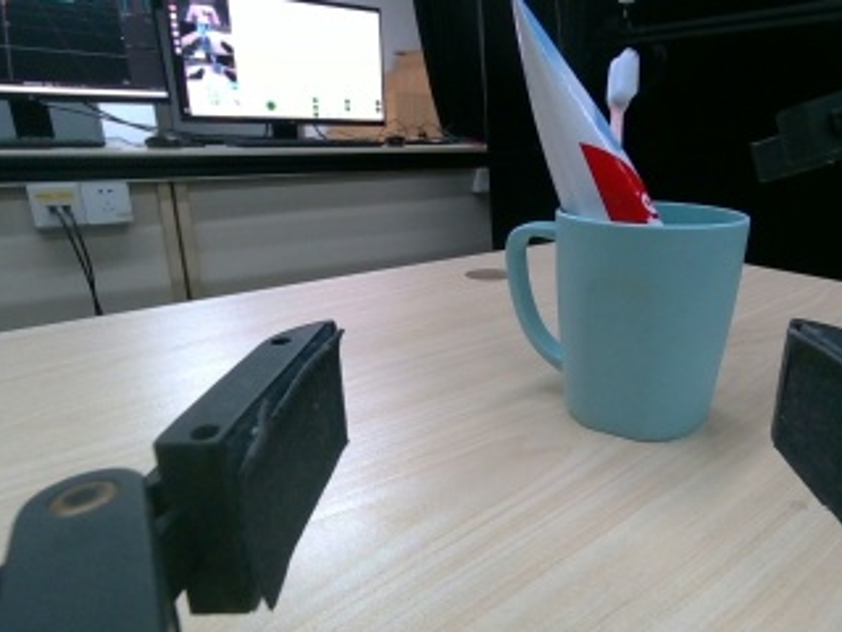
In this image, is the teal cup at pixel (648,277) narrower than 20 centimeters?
yes
